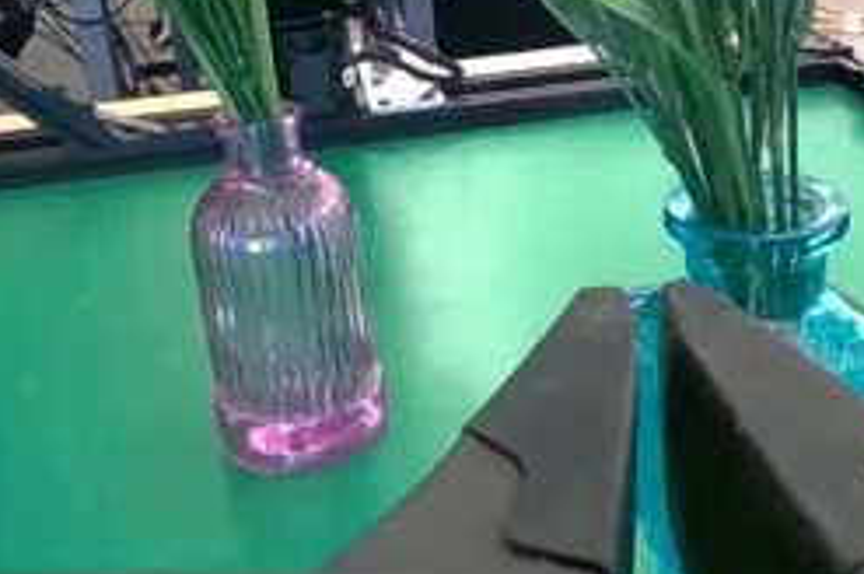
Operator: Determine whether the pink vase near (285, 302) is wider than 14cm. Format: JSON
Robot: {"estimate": false}
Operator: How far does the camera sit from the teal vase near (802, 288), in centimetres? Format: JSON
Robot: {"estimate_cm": 27.1}
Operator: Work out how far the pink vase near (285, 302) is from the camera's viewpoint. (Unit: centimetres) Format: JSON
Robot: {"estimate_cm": 37.5}
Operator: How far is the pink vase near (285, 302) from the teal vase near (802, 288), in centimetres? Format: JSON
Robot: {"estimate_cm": 18.0}
